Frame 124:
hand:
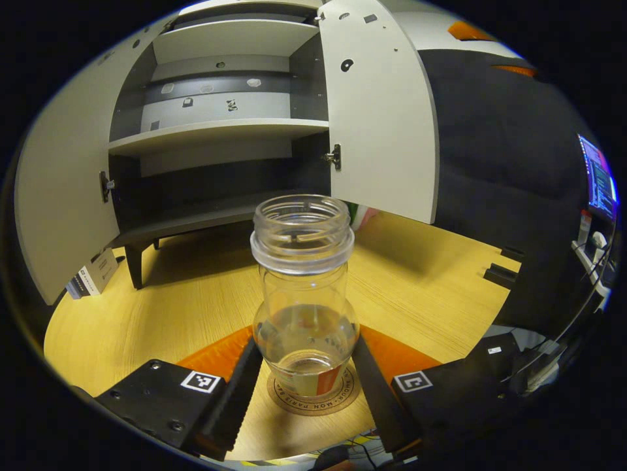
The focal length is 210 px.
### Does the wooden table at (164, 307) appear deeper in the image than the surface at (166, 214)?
nope

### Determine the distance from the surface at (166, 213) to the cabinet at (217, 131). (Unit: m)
roughly 0.253 meters

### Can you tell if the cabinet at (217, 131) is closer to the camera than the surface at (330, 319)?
nope

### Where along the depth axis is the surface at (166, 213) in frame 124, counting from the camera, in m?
roughly 0.408 meters

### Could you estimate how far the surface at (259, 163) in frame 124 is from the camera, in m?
roughly 0.570 meters

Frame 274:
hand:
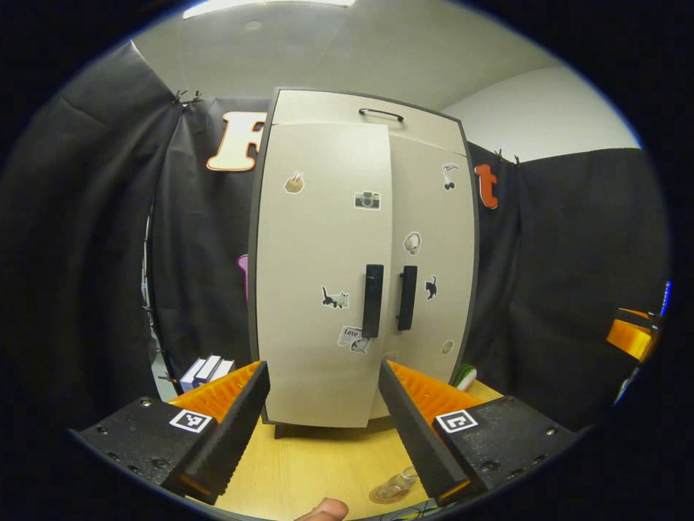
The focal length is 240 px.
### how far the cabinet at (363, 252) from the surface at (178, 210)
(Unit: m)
roughly 0.665 meters

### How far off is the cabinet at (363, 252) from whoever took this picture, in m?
roughly 0.400 meters

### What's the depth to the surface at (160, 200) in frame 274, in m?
roughly 0.576 meters

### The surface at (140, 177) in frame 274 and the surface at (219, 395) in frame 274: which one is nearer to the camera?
the surface at (219, 395) in frame 274

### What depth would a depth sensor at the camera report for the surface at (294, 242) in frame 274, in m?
roughly 0.396 meters

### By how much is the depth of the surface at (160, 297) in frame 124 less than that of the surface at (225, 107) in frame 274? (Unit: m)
0.338 meters

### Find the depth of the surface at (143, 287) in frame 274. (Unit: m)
roughly 0.564 meters

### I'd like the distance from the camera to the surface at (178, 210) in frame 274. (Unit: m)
roughly 0.622 meters

